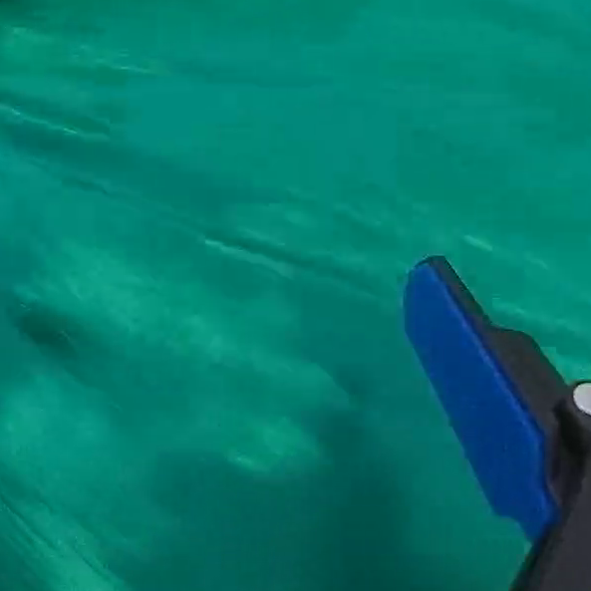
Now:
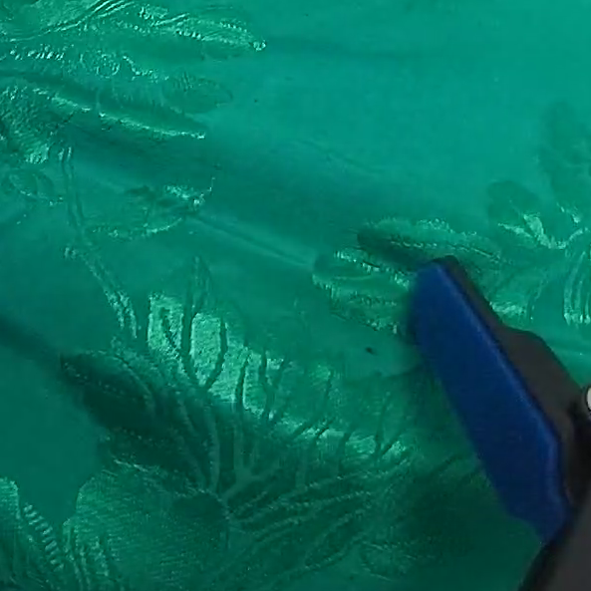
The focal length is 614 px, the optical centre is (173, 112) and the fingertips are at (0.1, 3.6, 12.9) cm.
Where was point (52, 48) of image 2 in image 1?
[17, 77]
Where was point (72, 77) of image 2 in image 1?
[32, 100]
